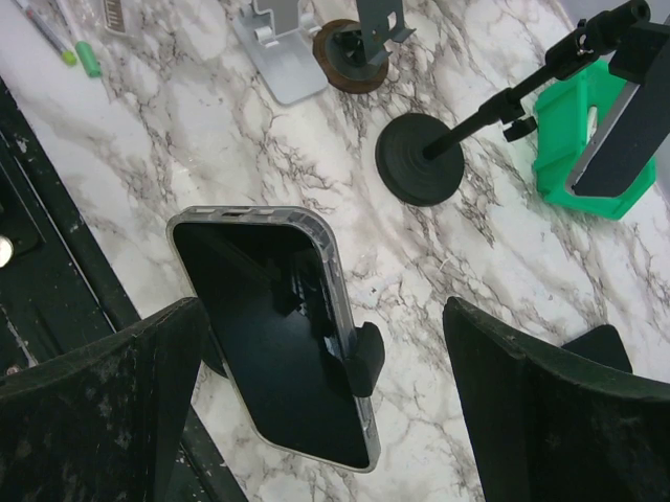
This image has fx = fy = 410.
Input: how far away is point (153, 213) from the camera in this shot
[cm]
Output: 39 cm
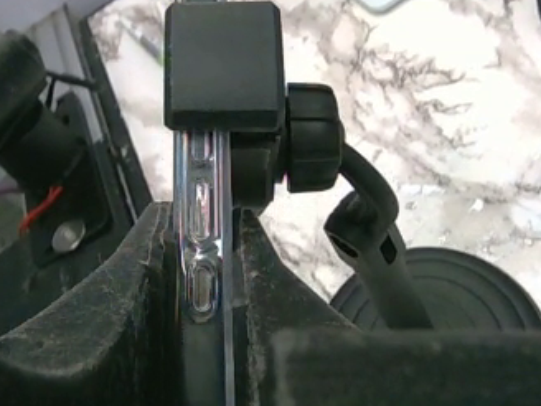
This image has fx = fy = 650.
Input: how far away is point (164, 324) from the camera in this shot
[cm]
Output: 10 cm
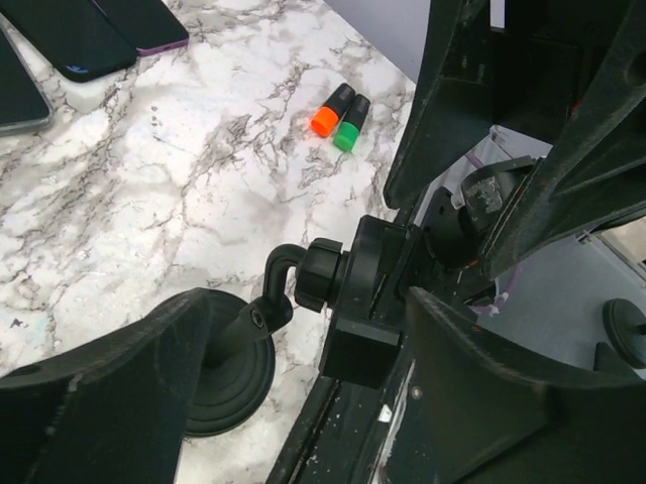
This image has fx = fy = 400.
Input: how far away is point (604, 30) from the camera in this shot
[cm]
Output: 14 cm
